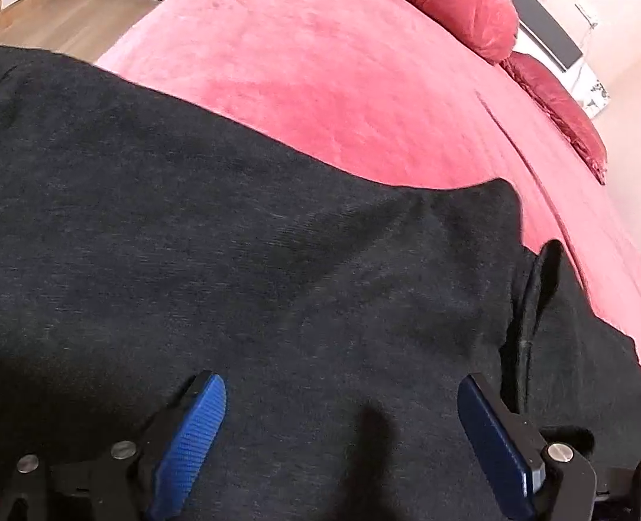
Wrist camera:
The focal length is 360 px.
Let me know the depth of point (x=158, y=84).
Answer: approximately 21.0cm
Find the depth of point (x=485, y=167).
Answer: approximately 36.7cm
does point (x=529, y=482) sit further than 2.5cm away from the lens
Answer: yes
What depth would a depth sensor at the camera report for point (x=586, y=193)?
Answer: approximately 76.1cm
How far is point (x=609, y=54) from me, looking through this camera?
Answer: approximately 164.9cm
Next: point (x=279, y=92) or point (x=448, y=48), which is closer to the camera?
Answer: point (x=279, y=92)
Let me check the distance from point (x=609, y=54) to point (x=158, y=84).
Answer: approximately 291.0cm
